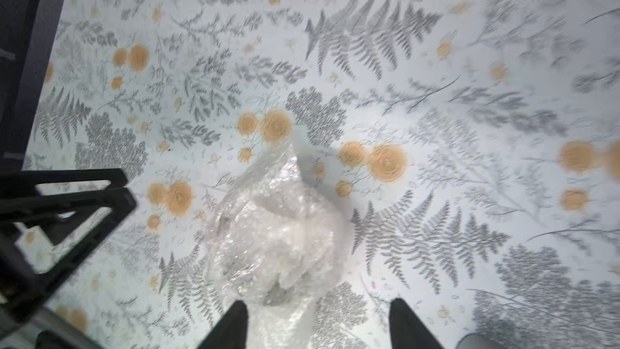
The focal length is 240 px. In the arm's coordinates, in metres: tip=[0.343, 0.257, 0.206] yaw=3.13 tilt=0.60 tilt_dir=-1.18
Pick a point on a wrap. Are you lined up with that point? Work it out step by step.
Wrap: at (276, 241)
Going straight down, the gripper lands at: (360, 237)
Offset right in the picture: about -0.075 m
Offset up in the picture: about 0.001 m
Picture right, in the arm's axes = (cos(yaw), sin(yaw)) = (cos(3.13), sin(3.13)) = (-1.000, 0.012)
Picture up, in the arm's axes = (-sin(yaw), cos(yaw)) = (-0.012, -1.000)
Move = offset right * picture right + offset up * picture up = -0.075 * (-1.000, 0.012) + 0.001 * (-0.012, -1.000) = (0.075, -0.002) m
Goal = tip + move = (0.343, 0.257) + (0.075, -0.002) = (0.418, 0.255) m
Distance to move = sqrt(0.075^2 + (-0.002)^2) = 0.075 m
Lined up (within 0.02 m)? 0.075 >= 0.02, so no
